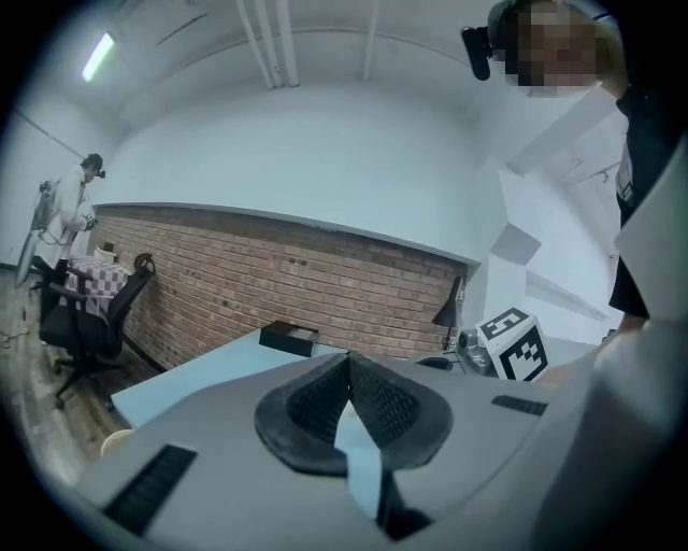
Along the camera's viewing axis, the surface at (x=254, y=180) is 84.5 cm out.
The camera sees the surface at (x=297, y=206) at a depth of 83.5 cm.
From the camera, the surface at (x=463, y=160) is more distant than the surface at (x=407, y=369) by 83.0 cm.
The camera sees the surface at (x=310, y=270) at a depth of 93.6 cm.
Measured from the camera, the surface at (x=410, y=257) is 96.3 cm away.
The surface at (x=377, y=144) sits 89.4 cm from the camera.
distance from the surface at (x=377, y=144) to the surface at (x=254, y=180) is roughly 82.3 cm
